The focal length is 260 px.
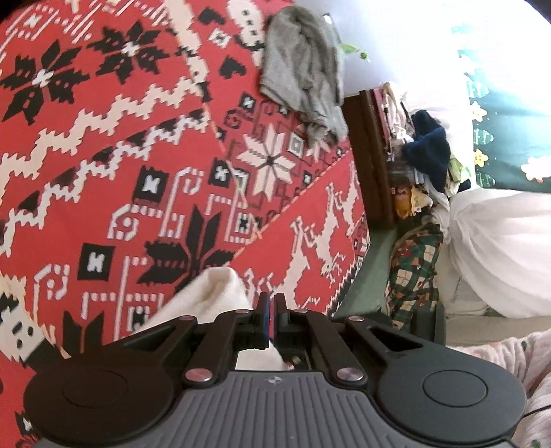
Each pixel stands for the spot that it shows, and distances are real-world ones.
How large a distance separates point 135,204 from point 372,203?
2.725ft

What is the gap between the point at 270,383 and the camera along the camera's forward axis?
5.8cm

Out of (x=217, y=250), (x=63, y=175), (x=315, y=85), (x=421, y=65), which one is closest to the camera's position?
(x=63, y=175)

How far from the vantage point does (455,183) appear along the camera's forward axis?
80.2 centimetres

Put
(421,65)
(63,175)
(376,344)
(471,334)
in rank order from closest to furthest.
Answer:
(376,344) < (63,175) < (421,65) < (471,334)

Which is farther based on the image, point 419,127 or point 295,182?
point 419,127

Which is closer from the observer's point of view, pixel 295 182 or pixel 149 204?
pixel 149 204

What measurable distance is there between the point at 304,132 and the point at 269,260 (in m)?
0.19

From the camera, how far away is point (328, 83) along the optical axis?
1.079 feet

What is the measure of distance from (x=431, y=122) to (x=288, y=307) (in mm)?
845

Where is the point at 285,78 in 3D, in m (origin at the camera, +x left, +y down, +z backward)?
(-0.013, -0.212, -0.288)

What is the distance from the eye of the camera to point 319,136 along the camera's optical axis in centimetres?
34.7

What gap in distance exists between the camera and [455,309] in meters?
1.10

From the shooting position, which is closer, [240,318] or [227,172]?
[240,318]

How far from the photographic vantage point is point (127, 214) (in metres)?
0.17

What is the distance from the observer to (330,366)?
6.3 centimetres

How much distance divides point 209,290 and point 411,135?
0.88 meters

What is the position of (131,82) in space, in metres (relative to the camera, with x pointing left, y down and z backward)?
(0.118, -0.129, -0.155)

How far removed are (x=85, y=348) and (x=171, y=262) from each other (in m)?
0.10

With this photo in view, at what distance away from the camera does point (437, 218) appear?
84.7 centimetres

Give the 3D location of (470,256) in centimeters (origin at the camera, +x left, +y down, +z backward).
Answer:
(-82.8, 7.1, -86.0)

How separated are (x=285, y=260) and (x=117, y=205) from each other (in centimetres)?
21.8

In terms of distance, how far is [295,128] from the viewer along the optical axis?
0.33 metres
